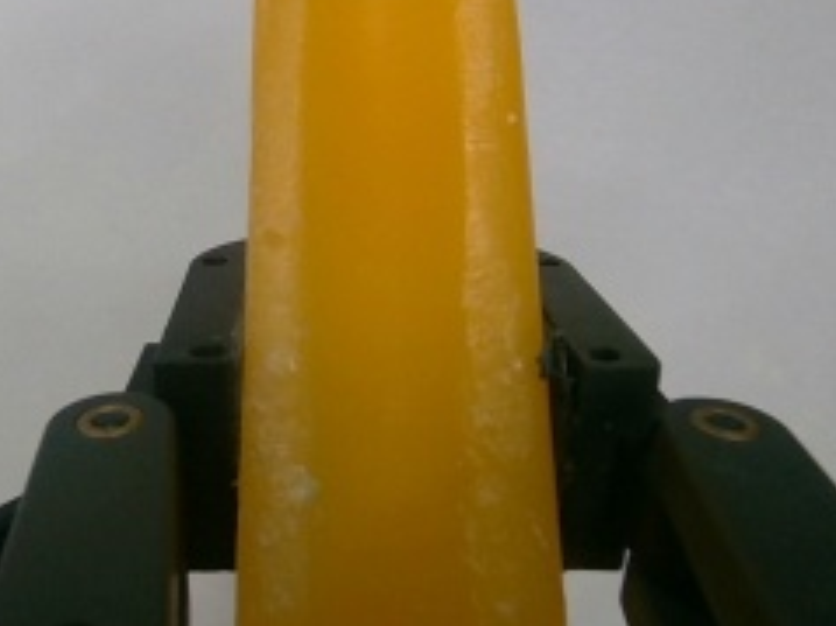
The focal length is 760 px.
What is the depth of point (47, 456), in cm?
7.1
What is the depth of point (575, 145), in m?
0.225
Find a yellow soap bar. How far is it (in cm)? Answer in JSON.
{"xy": [400, 561], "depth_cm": 7.5}
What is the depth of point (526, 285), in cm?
8.5
